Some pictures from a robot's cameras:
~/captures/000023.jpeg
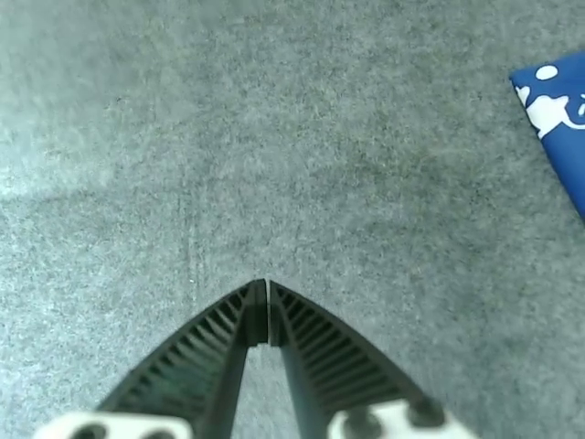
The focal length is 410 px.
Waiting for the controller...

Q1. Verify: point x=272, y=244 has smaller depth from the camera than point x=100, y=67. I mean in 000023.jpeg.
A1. Yes.

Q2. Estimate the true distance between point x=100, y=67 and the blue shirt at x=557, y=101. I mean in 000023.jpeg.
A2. 338 millimetres.

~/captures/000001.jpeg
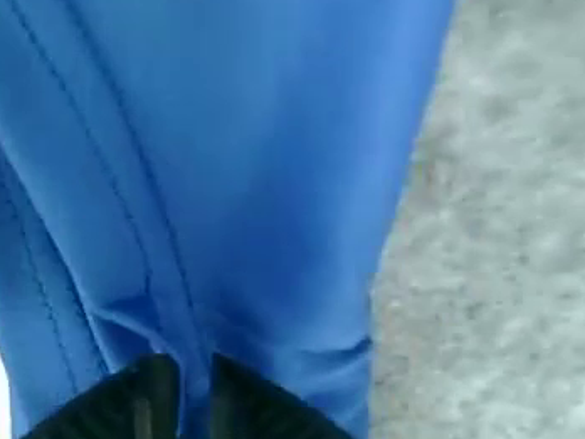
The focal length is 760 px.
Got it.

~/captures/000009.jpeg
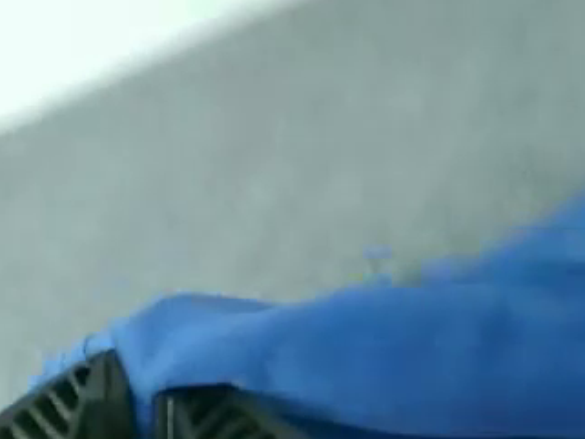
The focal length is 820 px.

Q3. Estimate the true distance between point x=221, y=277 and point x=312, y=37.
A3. 172 millimetres.

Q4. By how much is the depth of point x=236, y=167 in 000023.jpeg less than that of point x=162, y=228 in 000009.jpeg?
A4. 161 millimetres.

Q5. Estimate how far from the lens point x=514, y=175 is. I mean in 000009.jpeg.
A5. 439 millimetres.

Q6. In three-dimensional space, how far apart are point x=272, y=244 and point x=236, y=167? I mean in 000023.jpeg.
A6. 63 millimetres.

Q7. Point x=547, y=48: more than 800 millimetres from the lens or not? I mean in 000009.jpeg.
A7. No.

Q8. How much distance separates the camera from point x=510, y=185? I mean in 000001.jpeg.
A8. 137 millimetres.

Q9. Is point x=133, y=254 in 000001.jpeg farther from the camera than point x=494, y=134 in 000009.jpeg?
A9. No.

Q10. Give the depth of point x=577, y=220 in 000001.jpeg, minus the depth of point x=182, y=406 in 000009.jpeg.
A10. 22 millimetres.

